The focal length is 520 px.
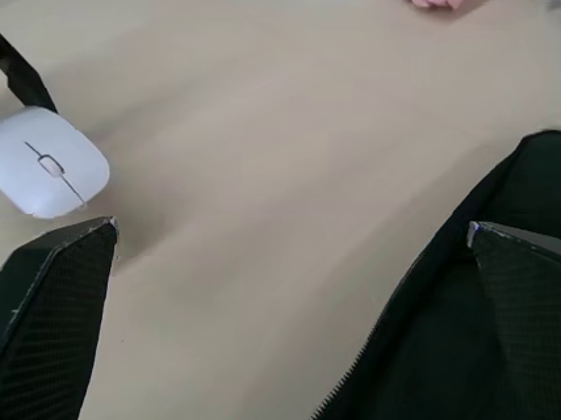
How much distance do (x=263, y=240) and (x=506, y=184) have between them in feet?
0.431

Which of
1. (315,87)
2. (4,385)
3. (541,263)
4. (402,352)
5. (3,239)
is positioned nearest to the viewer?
(4,385)

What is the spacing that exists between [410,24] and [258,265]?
300 mm

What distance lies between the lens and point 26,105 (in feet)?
1.086

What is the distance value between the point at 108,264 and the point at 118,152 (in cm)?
27.7

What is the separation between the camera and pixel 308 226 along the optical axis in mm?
303

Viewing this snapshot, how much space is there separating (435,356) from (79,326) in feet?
0.543

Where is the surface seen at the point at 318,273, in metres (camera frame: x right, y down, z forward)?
(0.020, 0.034, 0.278)

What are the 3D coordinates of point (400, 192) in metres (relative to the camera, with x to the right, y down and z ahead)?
(0.072, -0.011, 0.320)

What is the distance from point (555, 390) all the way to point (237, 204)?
25.0 cm

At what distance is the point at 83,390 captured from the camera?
0.261 ft

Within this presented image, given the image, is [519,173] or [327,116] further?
[327,116]

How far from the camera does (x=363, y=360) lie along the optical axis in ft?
0.687

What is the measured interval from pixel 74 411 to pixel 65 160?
226mm

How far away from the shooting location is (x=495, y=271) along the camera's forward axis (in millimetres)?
97

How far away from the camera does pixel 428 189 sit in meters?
0.321

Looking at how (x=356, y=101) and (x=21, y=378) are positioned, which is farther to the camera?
(x=356, y=101)

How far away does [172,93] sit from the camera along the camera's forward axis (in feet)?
1.345

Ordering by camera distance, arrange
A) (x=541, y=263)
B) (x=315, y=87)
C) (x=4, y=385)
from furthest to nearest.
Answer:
(x=315, y=87)
(x=541, y=263)
(x=4, y=385)

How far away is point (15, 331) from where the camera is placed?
0.196 ft

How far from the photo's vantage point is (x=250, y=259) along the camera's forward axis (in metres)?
0.286

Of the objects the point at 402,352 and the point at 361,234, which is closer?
the point at 402,352

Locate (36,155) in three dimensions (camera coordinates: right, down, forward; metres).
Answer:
(-0.134, -0.030, 0.272)
